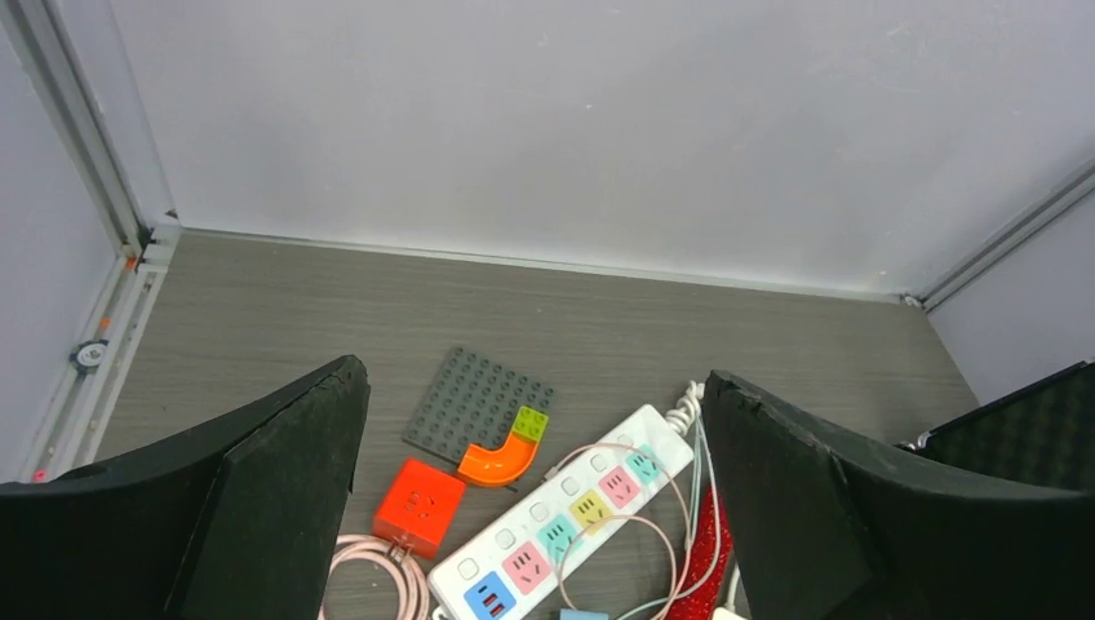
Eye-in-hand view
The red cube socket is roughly 6 cm across.
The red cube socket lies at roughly 47 cm from the camera.
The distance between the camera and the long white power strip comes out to 48 cm.
